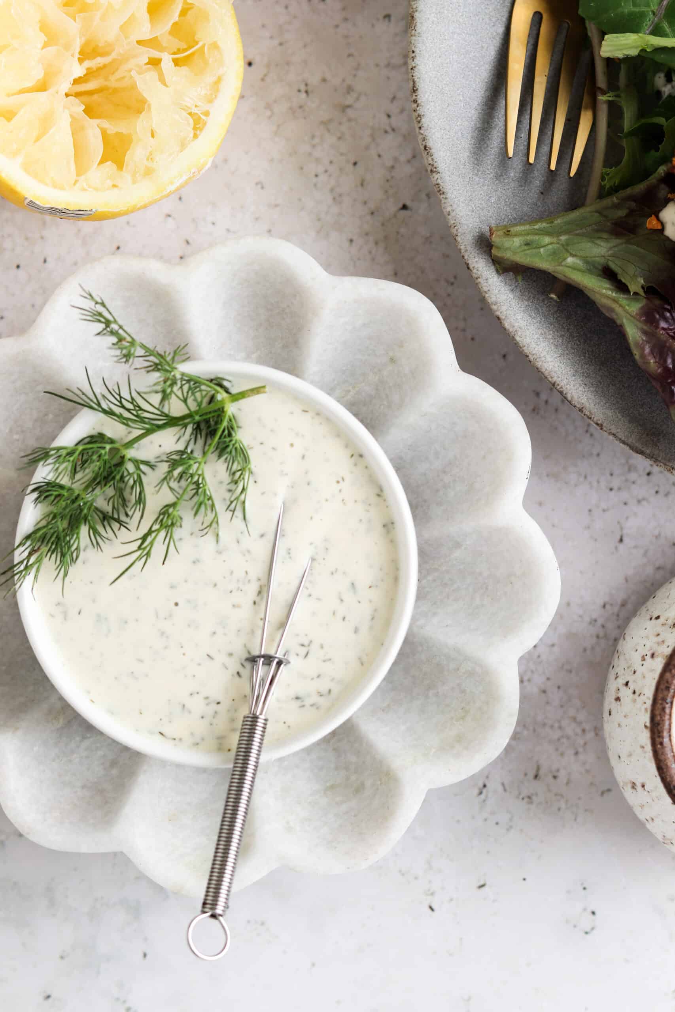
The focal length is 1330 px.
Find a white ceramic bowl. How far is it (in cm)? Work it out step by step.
Position in the image: (350, 695)
Opposite edges: (89, 720), (384, 455)
Size in the image = √((384 - 89)² + (720 - 455)²) = 397 px
Real size ≈ 10.0 cm
Distance = focal length · real size / size in the image = 1330 · 10.0 / 397 = 33.5 cm
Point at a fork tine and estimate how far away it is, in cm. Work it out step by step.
Position in the image: (565, 89)
Opposite edges: (552, 170), (576, 24)
Size in the image = √((576 - 552)² + (170 - 24)²) = 148 px
Real size ≈ 3.9 cm
Distance = focal length · real size / size in the image = 1330 · 3.9 / 148 = 35.0 cm
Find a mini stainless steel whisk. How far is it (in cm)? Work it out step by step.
Position in the image: (244, 766)
Opposite edges: (203, 956), (280, 511)
Size in the image = √((280 - 203)² + (956 - 511)²) = 452 px
Real size ≈ 10.9 cm
Distance = focal length · real size / size in the image = 1330 · 10.9 / 452 = 32.1 cm
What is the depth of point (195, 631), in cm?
33.4
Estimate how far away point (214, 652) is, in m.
0.334
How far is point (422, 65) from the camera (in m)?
0.340
